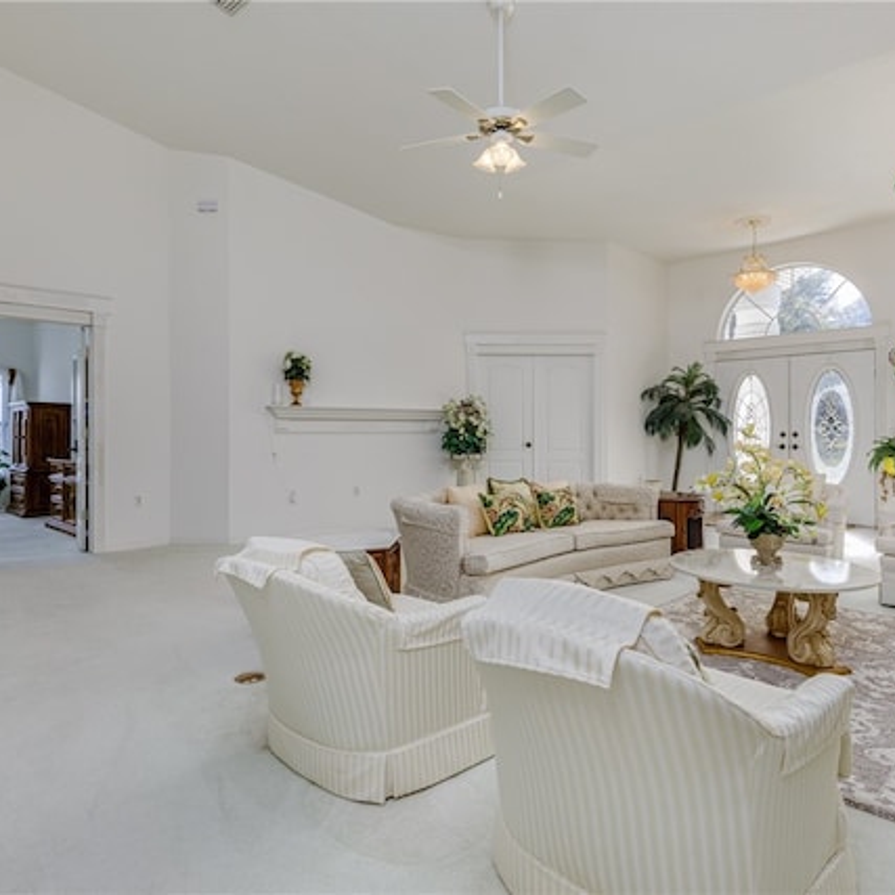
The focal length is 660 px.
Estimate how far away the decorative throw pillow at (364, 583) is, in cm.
252.6
